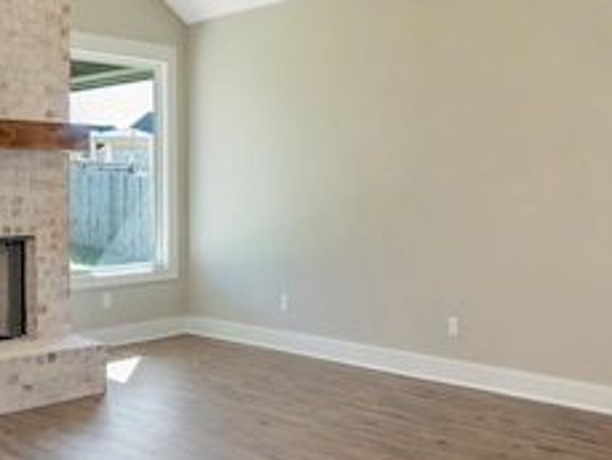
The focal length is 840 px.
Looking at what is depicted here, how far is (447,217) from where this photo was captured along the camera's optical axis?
17.5ft

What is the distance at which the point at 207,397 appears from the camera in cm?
514

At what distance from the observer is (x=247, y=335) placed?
6.77 metres

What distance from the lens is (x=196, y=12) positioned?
22.9 feet

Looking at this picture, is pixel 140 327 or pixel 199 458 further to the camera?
pixel 140 327

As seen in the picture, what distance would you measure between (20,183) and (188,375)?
5.32 ft

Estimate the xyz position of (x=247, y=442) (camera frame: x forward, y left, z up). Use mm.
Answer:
(4242, 275, -1046)

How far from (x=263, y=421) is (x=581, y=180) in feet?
7.22

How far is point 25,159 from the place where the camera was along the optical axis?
5287mm

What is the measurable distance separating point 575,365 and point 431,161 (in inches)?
61.9

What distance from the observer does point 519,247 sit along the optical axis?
4957 mm

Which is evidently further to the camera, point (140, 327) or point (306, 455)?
point (140, 327)

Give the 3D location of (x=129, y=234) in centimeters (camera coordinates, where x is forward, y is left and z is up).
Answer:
(713, 143, -3)

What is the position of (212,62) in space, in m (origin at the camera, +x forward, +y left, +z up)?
(7.00, 0.75, 1.38)

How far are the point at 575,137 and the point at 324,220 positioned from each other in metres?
2.08

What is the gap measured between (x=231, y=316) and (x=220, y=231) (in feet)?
2.30

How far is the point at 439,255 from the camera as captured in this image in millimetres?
5409

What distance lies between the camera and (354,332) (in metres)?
5.98

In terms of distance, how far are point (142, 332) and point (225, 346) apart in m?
0.77

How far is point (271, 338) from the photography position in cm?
658
